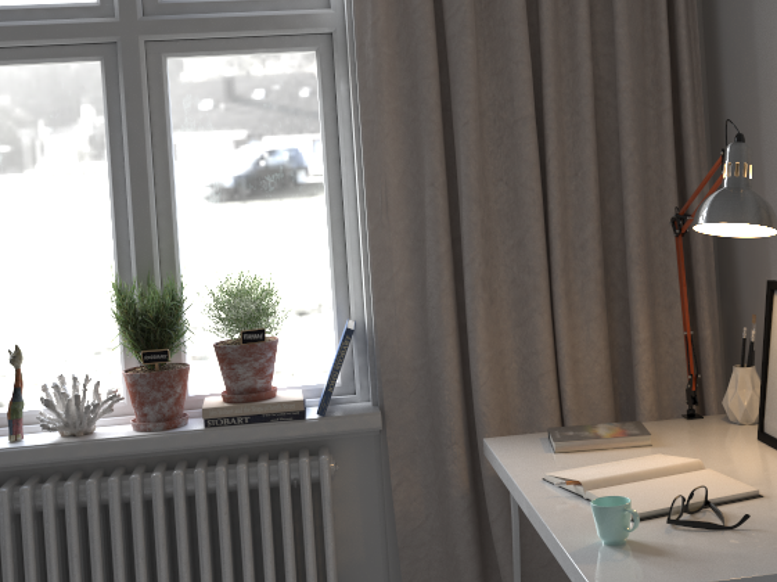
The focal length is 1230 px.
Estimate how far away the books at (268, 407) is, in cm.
295.5
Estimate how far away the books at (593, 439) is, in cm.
265.1
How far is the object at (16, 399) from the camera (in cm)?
286.1
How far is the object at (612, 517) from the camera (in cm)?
192.6
